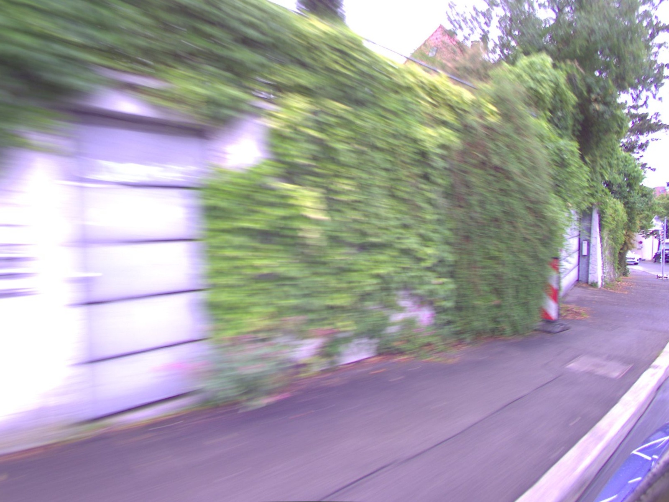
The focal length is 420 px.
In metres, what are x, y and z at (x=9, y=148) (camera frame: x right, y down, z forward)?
(-2.08, -0.63, 2.54)

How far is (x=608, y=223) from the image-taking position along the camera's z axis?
554 inches

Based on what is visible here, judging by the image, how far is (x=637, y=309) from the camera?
975 centimetres

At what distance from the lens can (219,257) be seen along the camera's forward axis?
354 cm

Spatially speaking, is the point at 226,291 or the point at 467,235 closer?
the point at 226,291

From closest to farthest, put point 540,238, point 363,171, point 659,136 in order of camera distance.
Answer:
1. point 363,171
2. point 540,238
3. point 659,136

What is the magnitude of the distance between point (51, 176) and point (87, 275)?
0.71 metres

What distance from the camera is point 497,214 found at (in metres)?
6.04

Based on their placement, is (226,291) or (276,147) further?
(276,147)

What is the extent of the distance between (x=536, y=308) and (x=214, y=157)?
531cm

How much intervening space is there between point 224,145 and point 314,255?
53.9 inches

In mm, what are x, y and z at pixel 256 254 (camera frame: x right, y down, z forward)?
(-712, 34, 3750)

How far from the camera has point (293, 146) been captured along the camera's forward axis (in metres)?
3.91

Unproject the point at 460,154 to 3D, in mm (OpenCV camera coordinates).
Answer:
(1723, -1271, 5783)

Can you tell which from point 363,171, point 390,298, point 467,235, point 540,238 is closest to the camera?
point 363,171

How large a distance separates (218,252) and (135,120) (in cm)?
122

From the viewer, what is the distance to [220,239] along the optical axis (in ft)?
11.5

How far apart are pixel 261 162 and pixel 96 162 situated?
132 cm

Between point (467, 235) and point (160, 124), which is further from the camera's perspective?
point (467, 235)

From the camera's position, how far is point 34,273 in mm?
2620

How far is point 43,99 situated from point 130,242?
1.09 metres

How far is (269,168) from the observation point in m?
3.69

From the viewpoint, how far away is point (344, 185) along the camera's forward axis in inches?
172
